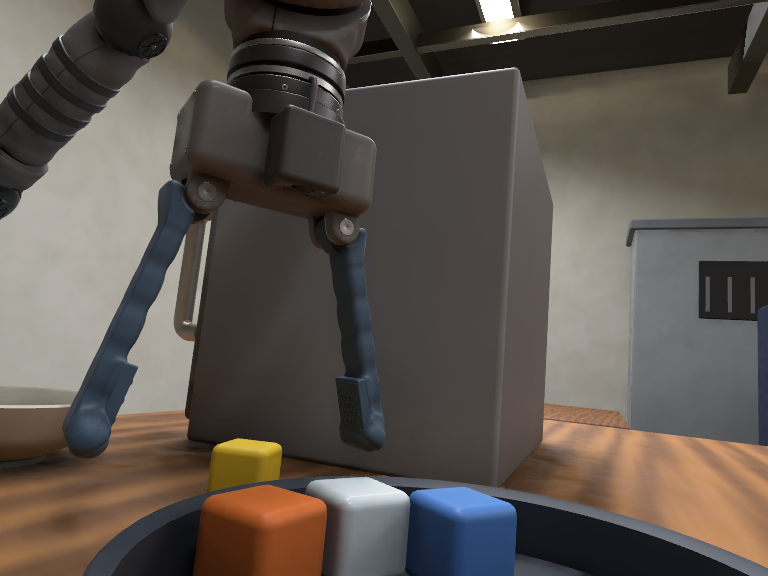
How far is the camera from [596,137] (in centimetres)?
572.5

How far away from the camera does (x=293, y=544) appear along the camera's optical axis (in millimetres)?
143

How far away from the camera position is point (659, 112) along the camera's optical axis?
5.523 m

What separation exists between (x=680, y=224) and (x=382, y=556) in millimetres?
5161

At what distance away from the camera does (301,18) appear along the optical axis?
273 millimetres

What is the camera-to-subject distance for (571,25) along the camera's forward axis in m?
4.347

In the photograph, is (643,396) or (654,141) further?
(654,141)

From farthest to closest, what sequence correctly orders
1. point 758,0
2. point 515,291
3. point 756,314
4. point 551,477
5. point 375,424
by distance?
point 756,314
point 758,0
point 551,477
point 515,291
point 375,424

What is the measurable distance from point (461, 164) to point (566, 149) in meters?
5.998

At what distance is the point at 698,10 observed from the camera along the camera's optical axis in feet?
13.269

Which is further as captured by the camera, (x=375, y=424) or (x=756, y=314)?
(x=756, y=314)

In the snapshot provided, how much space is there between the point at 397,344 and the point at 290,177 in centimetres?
15.5

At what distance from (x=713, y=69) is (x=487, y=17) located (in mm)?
2559

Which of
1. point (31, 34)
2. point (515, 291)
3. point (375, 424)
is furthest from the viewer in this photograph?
point (31, 34)

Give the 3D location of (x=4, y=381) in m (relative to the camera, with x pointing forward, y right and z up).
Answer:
(2.886, -2.096, -0.517)

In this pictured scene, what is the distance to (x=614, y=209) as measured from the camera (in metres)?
5.534

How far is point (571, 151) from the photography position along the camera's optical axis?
5802mm

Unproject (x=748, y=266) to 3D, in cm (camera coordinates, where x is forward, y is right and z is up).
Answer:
(434.5, 303.1, 17.9)

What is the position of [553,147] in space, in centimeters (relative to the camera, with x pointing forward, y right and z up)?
(588.4, 190.9, 158.2)

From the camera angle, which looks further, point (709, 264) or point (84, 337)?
point (709, 264)

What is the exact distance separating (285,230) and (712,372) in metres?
4.877

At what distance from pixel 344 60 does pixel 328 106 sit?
0.119 feet

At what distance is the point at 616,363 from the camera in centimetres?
528.7
